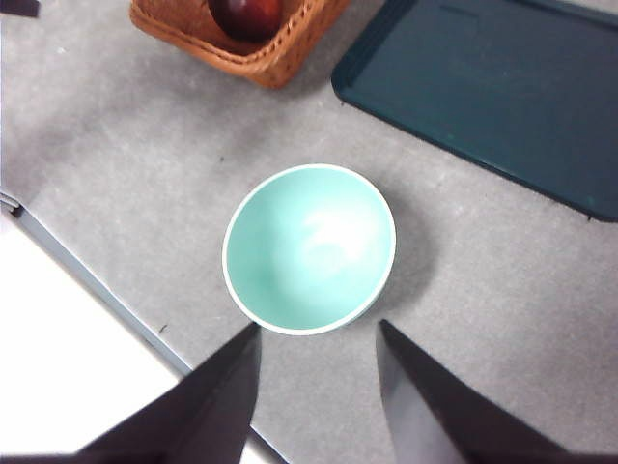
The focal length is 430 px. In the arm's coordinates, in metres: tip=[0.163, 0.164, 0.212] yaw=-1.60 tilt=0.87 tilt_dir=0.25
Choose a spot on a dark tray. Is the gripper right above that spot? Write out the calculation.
Dark tray: at (502, 97)
Spot straight below the gripper: (406, 398)
Gap right in the picture ≈ 0.097 m
Gap up in the picture ≈ 0.223 m
Picture right, in the arm's axes = (cos(yaw), sin(yaw)) = (cos(-1.60), sin(-1.60)) = (-0.029, -1.000)
Picture up, in the arm's axes = (-sin(yaw), cos(yaw)) = (1.000, -0.029)
Move = gap right × picture right + gap up × picture up = 0.097 × (-0.029, -1.000) + 0.223 × (1.000, -0.029) = (0.220, -0.103) m
Target = tip + move = (0.163, 0.164) + (0.220, -0.103) = (0.383, 0.061) m
Distance to move = √(0.220² + (-0.103)²) = 0.243 m
Lined up (within 0.02 m)? 0.243 ≥ 0.02, so no
